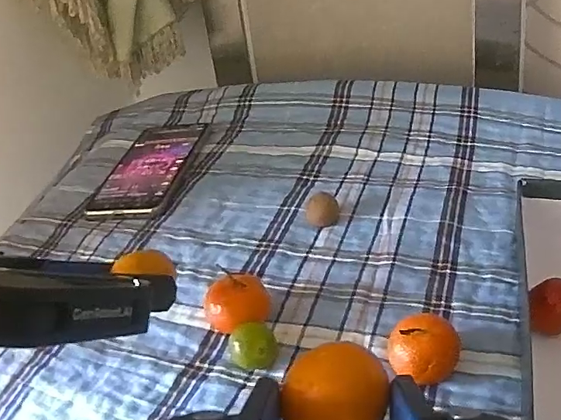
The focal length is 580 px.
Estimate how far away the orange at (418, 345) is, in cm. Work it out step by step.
True size ~ 3.8 cm
Edges: (391, 332), (457, 364)
Size in pixels = sqrt((457 - 391)**2 + (364 - 332)**2) = 73 px
Distance = focal length * true size / size in pixels = 580 * 3.8 / 73 = 30.2 cm
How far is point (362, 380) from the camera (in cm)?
13.2
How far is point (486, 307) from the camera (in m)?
0.338
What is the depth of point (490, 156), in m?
0.484
